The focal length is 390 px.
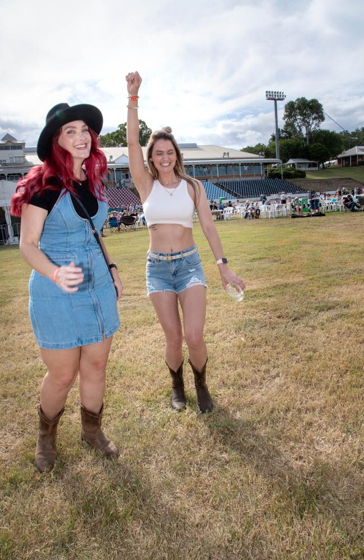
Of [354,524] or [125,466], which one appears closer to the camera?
[354,524]

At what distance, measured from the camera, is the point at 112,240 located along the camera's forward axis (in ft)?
54.3

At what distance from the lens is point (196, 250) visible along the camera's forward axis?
3.06 metres

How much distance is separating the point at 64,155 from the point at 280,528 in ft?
7.36

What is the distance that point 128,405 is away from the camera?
126 inches

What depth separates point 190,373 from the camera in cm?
377

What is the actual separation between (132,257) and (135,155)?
318 inches

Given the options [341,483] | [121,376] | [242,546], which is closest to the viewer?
[242,546]

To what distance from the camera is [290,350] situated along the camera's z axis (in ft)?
13.3

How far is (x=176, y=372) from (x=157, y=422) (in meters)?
0.44

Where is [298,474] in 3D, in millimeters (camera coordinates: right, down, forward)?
(689, 1145, 2273)

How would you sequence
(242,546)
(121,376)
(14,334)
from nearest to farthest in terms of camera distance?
(242,546) → (121,376) → (14,334)

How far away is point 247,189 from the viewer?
4669 centimetres

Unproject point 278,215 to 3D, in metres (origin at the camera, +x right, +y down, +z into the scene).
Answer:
(5.77, -3.88, 23.14)

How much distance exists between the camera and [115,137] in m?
69.2

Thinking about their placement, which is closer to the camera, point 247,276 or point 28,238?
point 28,238

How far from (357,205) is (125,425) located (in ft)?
70.3

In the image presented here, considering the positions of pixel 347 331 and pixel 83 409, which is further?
pixel 347 331

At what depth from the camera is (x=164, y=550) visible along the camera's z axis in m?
1.82

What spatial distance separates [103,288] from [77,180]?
650 mm

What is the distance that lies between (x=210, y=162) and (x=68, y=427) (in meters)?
49.7

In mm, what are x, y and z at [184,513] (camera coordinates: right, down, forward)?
(13, 1238, 2041)

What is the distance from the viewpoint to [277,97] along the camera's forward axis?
66.6 m
